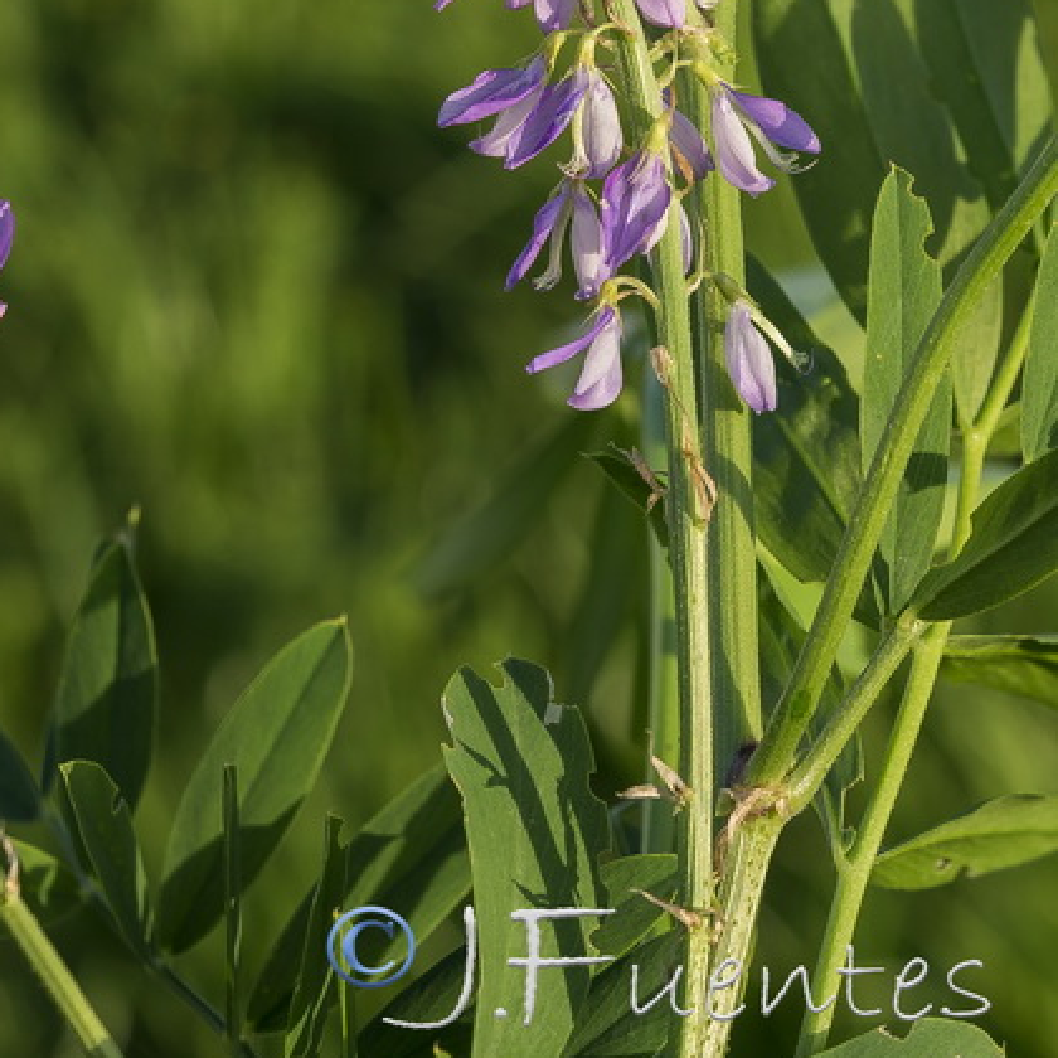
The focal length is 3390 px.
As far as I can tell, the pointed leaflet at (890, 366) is 12.1 in from the camera.
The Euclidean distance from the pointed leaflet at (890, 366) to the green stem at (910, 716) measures 1.4 in.
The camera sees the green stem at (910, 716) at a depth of 12.5 in.
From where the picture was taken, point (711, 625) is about 11.7 in away.
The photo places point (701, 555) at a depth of 11.4 in.
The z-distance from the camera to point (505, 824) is 11.7 in.
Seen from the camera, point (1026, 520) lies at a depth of 11.7 in.
